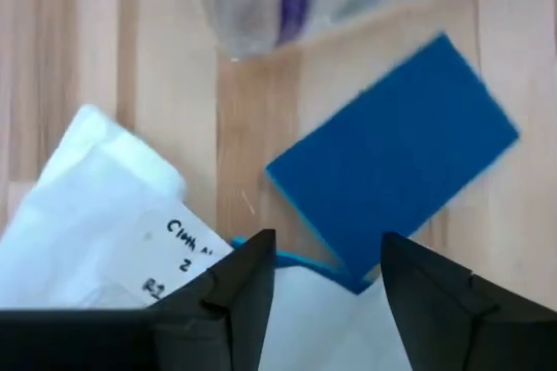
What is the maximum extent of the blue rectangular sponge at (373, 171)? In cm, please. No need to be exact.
Roughly 10 centimeters.

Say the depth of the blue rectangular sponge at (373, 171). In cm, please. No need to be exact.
Roughly 15 centimeters.

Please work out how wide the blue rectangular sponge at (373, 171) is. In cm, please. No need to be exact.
Roughly 6 centimeters.

